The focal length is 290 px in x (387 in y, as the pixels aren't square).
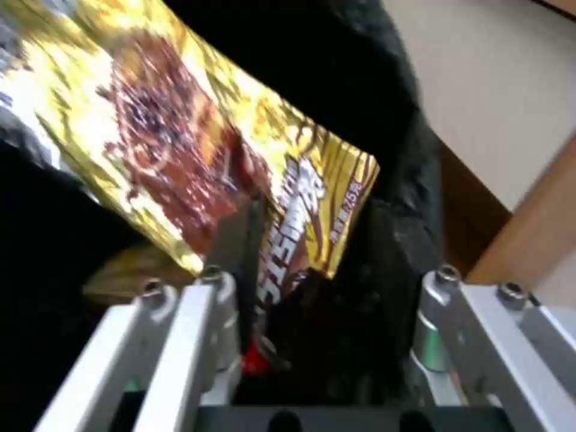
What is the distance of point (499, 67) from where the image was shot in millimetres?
326

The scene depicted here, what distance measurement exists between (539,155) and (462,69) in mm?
115

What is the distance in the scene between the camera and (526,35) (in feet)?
0.98

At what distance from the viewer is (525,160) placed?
1.058 ft

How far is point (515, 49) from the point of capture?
0.31 m

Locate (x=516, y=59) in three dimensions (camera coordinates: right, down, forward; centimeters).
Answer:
(24.3, -12.6, 30.9)

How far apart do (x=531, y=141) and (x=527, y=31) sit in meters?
0.08

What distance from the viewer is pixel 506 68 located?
320 mm

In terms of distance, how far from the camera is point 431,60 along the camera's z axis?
15.75 inches

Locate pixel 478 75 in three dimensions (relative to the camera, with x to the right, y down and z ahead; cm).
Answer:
(22.8, -12.7, 34.8)

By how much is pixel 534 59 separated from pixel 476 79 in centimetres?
5.9

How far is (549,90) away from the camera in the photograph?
29.0cm

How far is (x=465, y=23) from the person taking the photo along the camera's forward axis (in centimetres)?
34.9

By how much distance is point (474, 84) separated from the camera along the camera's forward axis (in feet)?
1.16

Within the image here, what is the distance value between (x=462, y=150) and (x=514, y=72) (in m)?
0.09

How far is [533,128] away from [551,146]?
0.070ft

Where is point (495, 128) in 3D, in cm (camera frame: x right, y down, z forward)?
(24.4, -7.9, 34.2)
